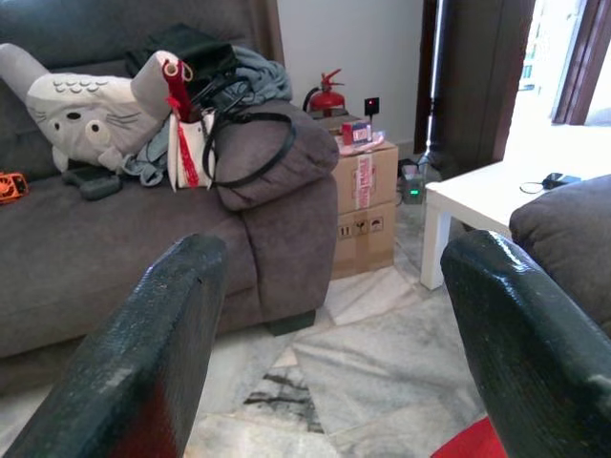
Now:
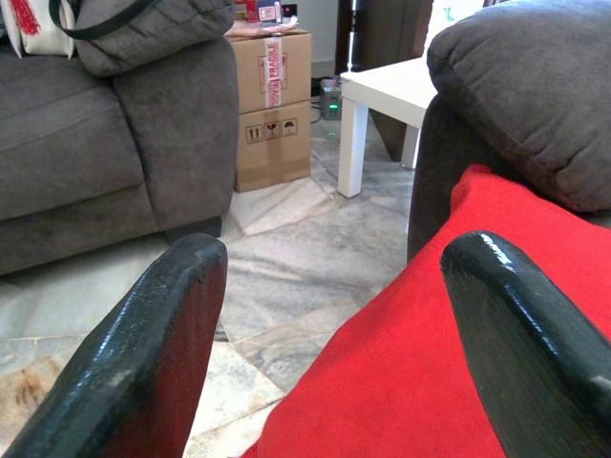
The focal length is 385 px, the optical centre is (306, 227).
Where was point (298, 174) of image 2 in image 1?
[382, 263]
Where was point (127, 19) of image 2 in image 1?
[260, 173]
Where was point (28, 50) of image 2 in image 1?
[180, 185]
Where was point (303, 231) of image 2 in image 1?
[388, 323]
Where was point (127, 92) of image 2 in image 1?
[251, 218]
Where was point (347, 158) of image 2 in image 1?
[430, 255]
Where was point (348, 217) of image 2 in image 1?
[431, 310]
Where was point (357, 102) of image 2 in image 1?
[441, 210]
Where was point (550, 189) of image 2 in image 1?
out of view
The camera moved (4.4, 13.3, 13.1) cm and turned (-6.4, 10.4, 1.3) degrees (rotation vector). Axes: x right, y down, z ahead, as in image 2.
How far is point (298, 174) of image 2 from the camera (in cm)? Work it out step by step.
In image 1: (382, 263)
Lens distortion: small
With the camera's turn undone = (382, 263) rotated by (6.4, -10.4, -1.3) degrees = (311, 219)
Shift in y = 219 − 174 = 45 px
Pixels from centre = 219 − 227 = -8 px
Depth = (focal length × move down − pixels from centre × move ahead) ÷ shift = (385 × 13.3 − (-8) × 13.1) ÷ 45 = (5120.5 − (-104.8)) ÷ 45 = 5225.3 ÷ 45 = 116.1 cm
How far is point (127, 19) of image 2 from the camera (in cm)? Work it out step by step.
In image 1: (260, 173)
Lens distortion: small
With the camera's turn undone = (260, 173) rotated by (6.4, -10.4, -1.3) degrees = (183, 127)
Shift in y = 127 − 19 = 108 px
Pixels from centre = 127 − 227 = -100 px
Depth = (focal length × move down − pixels from centre × move ahead) ÷ shift = (385 × 13.3 − (-100) × 13.1) ÷ 108 = (5120.5 − (-1310)) ÷ 108 = 6430.5 ÷ 108 = 59.5 cm
